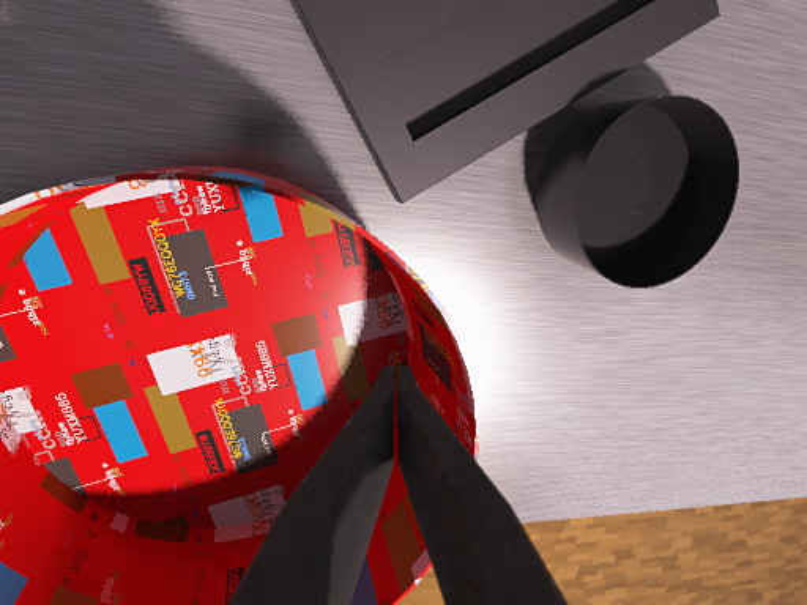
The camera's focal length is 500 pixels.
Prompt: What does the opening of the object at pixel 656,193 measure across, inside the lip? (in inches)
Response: approx. 3.9 inches

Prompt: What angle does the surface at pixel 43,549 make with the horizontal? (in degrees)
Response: approx. 88°

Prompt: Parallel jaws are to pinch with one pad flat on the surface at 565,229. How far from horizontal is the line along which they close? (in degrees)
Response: approx. 1°

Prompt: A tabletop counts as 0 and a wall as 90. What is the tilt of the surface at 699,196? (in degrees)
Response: approx. 89°

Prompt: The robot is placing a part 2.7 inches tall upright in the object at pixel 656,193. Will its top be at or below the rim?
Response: no

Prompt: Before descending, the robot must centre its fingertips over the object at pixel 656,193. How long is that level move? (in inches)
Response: approx. 6.8 inches

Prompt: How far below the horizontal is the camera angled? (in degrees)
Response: approx. 67°

